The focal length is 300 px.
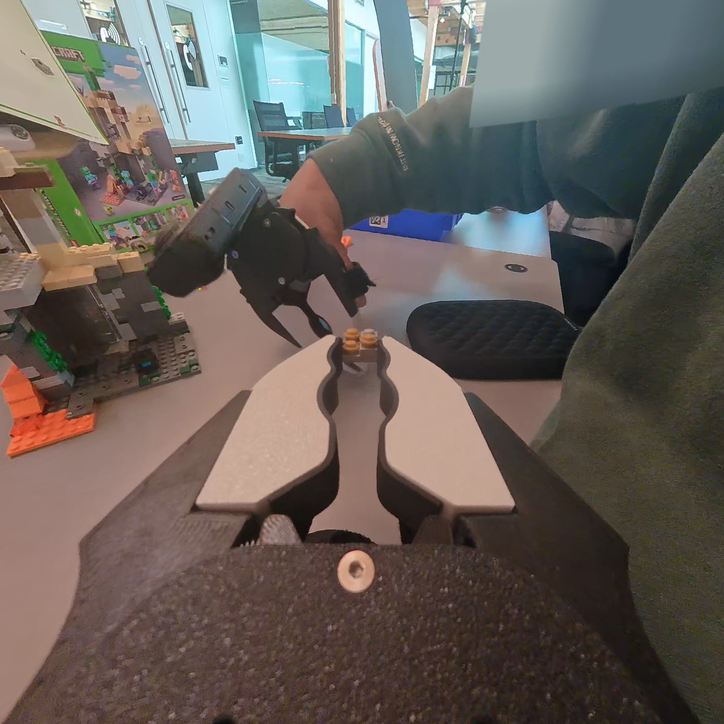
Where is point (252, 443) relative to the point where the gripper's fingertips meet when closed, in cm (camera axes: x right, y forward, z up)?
(-2.6, -6.8, -3.0)

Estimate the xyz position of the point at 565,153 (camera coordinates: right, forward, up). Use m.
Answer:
(0.170, 0.254, 0.174)

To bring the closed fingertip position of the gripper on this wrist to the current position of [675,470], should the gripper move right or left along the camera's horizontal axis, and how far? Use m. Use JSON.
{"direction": "right", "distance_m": 0.138}

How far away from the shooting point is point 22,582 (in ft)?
0.512

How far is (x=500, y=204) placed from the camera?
31.6 centimetres

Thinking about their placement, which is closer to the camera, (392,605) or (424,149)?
(392,605)

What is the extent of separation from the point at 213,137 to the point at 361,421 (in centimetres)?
638.4

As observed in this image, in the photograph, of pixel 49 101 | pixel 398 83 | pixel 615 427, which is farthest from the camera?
pixel 398 83

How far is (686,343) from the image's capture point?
5.76 inches

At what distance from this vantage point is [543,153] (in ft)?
0.872

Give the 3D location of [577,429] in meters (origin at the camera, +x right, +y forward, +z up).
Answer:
(0.130, 0.184, -0.041)

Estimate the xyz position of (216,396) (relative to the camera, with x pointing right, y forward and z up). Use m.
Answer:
(-0.125, 0.262, -0.030)

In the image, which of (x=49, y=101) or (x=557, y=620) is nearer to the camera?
(x=557, y=620)

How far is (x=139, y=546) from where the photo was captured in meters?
0.055

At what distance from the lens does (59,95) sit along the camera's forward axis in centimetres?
33.3

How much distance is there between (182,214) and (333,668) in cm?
71.8

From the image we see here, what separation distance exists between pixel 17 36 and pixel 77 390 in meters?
0.385

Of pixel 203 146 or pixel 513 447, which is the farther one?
pixel 203 146

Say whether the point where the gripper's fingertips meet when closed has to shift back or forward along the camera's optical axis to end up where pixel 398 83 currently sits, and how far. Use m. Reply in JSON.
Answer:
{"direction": "forward", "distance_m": 0.799}

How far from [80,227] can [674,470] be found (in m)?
0.709

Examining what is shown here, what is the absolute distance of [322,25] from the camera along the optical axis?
497.1 centimetres

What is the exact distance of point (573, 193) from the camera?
27.9 cm

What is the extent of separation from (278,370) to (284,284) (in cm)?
16.0

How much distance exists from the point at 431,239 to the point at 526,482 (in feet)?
2.006

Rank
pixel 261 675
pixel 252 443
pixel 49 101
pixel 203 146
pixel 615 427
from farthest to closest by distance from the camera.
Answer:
pixel 203 146, pixel 49 101, pixel 615 427, pixel 252 443, pixel 261 675

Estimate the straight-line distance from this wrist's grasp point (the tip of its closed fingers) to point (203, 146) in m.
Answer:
2.229

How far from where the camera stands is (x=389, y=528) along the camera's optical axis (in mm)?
180
